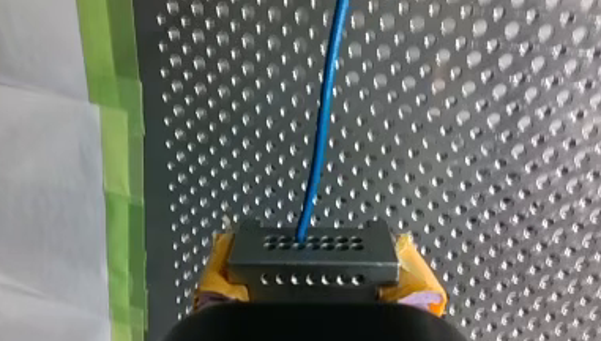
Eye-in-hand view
Give me the range from the camera to the connector at (313, 254). A rough figure will do. Don't use digits. Answer: Five inches
Ranking point (470, 196) and point (213, 319) by distance from the camera, which comes out farther? Answer: Point (470, 196)
Is distance camera to point (526, 100) smaller than 6 inches? Write 1 for yes and 0 for no. Answer: 0
Please tell me the depth of point (510, 247) as seen from the camera. A rough figure will do. Don't use digits. Answer: Fourteen inches
does point (582, 207) sit closer to the lens than point (92, 138) does
Write 1 for yes and 0 for no. Answer: 1
